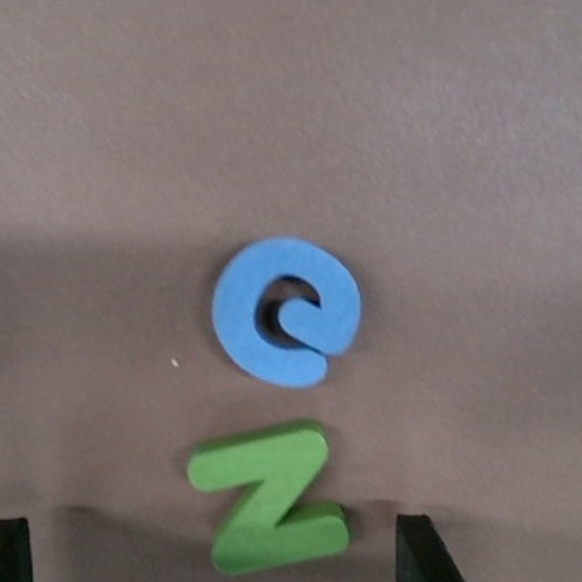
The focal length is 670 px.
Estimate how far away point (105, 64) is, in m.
0.15
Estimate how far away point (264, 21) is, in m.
0.15
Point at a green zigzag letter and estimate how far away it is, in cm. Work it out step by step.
Position in the image: (271, 532)
Endpoints: (251, 433), (283, 563)
Span in the image = √((283 - 251)² + (563 - 433)²) = 134 px
Actual span ≈ 3.1 cm
Distance from the camera = focal length × actual span / span in the image = 670 × 3.1 / 134 = 15.5 cm
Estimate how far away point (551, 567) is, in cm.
15.5
